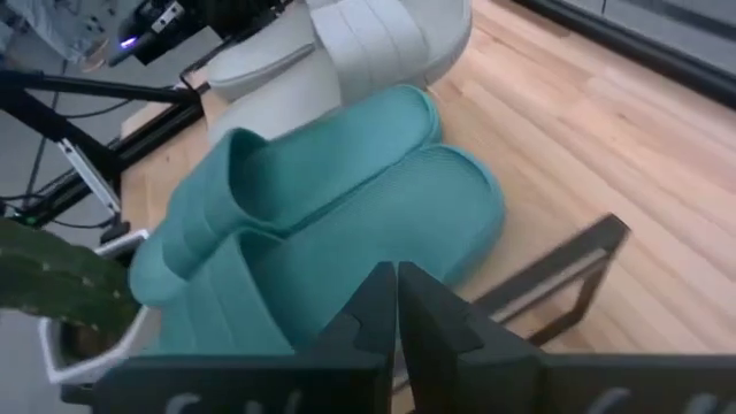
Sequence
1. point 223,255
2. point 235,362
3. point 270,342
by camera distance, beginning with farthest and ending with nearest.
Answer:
1. point 223,255
2. point 270,342
3. point 235,362

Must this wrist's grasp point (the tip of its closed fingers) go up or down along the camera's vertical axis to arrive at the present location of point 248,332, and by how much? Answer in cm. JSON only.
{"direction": "down", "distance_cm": 4.0}

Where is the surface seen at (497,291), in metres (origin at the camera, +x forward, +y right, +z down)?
(0.173, 0.062, 0.038)

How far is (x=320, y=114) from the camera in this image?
0.30 meters

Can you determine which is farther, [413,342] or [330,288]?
[330,288]

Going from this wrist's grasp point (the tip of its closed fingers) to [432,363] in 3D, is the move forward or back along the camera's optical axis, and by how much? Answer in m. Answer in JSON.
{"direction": "back", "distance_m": 0.036}

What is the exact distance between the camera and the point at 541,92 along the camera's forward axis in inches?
17.40

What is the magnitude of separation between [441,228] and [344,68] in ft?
0.49

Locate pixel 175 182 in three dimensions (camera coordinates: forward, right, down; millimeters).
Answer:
(637, -324, -47)

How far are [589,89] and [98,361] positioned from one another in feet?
1.81

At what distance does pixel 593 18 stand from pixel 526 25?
8.5 cm

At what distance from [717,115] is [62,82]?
86.1 centimetres

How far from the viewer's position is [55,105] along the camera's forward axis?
24.99 inches

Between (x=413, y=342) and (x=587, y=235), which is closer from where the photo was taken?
(x=413, y=342)

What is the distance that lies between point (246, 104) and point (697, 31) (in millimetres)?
1757

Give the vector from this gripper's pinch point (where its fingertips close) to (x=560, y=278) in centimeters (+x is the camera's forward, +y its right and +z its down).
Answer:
(6.3, 8.1, 1.4)

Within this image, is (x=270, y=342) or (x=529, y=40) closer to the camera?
(x=270, y=342)

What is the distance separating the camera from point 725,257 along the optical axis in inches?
11.56

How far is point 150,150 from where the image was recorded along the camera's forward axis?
72.0cm

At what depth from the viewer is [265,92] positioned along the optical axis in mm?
344

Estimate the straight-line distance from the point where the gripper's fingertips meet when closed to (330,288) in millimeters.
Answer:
108

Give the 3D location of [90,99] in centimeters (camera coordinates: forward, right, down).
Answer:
(68.1, -50.6, -20.3)

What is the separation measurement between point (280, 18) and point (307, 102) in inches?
6.49

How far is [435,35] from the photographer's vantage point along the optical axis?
302 millimetres

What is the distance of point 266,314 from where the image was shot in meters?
0.17

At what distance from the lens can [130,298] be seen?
331 mm

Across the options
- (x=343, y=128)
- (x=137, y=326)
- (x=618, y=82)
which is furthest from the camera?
(x=618, y=82)
